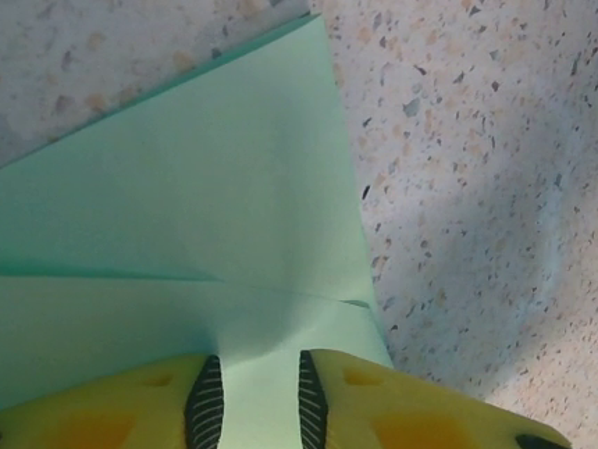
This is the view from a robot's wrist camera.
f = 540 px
Work out whether, in its camera frame, the gripper shifts up or down to point straight at the paper at pixel (217, 178).
Answer:
up
Sideways, where's the paper at pixel (217, 178) compared to the fingertips? In m, please.
Answer:
0.006 left
Please estimate how far the paper at pixel (217, 178) lies ahead of the gripper tips along its pointing axis. In m, please. Just the number.
Answer:
0.005
